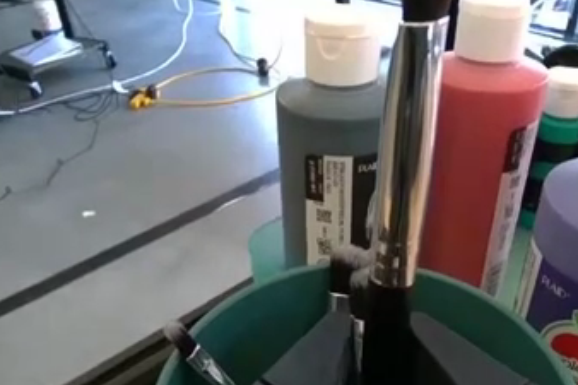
In the plane normal to the approach direction, the tool must move to align with the brush at (197,356) by 0.04 m to the left and 0.01 m down.
The forward distance from the fingertips along the approach axis to the brush at (197,356) is 0.01 m.
